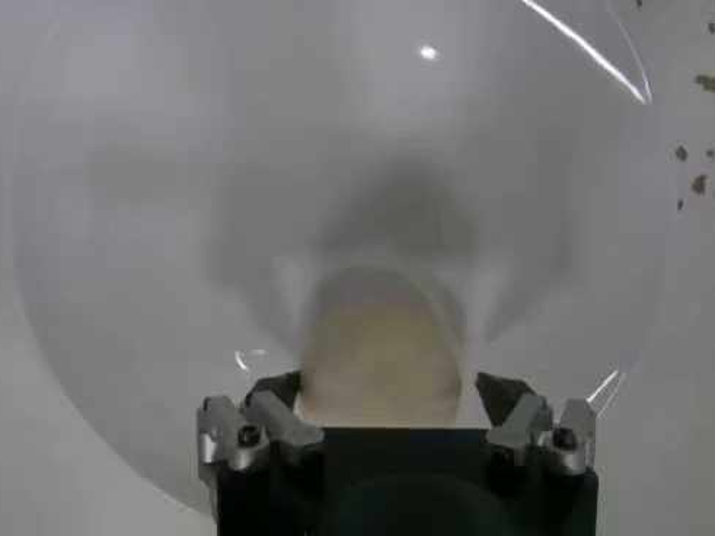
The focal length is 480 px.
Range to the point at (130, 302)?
Maybe 23.6 centimeters.
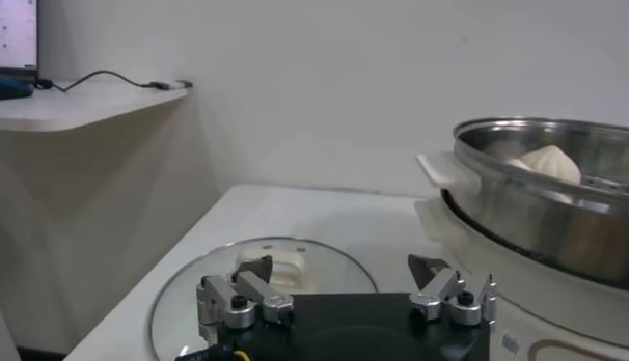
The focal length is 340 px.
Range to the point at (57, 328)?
Maybe 108.3 centimeters.
